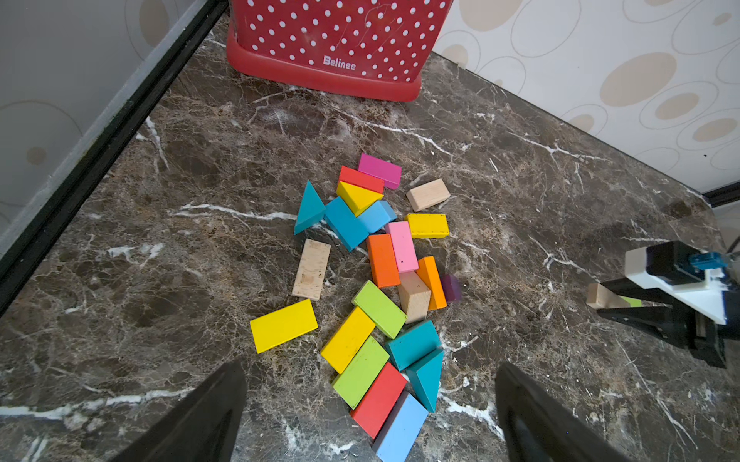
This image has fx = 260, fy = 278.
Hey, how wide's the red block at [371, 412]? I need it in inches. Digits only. 1.2
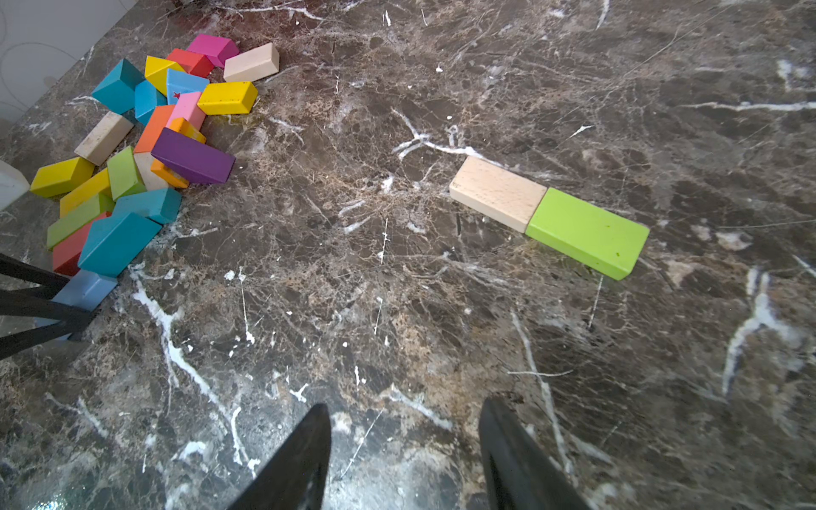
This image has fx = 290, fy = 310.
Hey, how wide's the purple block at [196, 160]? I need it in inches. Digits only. 1.4
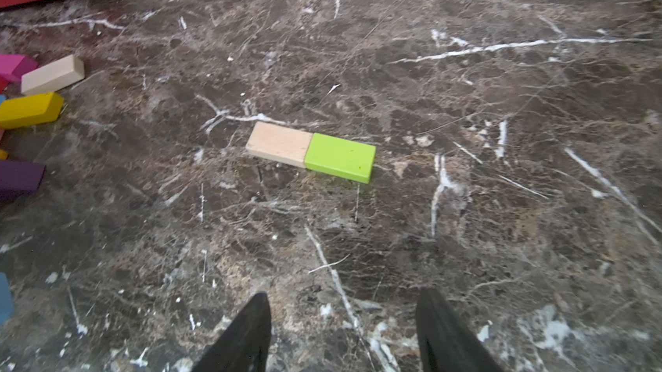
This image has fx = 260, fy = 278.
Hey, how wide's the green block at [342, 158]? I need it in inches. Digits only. 1.3
